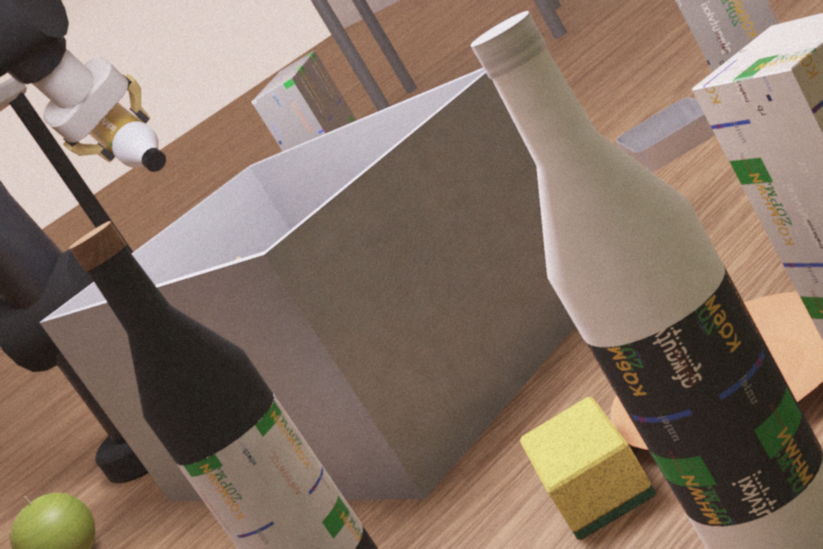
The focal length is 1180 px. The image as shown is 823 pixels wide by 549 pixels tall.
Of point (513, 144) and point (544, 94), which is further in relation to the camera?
point (513, 144)

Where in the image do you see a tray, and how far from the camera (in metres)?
[662,129], 1.355 metres

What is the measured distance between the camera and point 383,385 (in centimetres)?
86.9

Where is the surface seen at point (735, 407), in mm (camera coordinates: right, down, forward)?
(151, 62, 552)

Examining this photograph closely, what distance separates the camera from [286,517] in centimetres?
74.9

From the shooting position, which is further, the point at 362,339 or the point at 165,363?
the point at 362,339

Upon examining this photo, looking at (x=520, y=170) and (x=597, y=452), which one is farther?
(x=520, y=170)

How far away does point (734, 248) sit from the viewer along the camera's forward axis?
3.185 feet

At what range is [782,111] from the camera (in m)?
0.557

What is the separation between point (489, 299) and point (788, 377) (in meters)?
0.275

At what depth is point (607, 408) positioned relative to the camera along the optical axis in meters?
0.845

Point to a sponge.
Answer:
[587,467]

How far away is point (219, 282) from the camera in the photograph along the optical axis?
87.9 cm

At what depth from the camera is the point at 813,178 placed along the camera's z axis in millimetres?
568

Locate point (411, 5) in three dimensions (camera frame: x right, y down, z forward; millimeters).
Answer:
(2, -1141, 5027)

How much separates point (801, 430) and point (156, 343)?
1.250ft

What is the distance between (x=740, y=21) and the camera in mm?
1010

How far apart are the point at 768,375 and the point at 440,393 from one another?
14.69 inches

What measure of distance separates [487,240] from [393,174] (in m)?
0.104
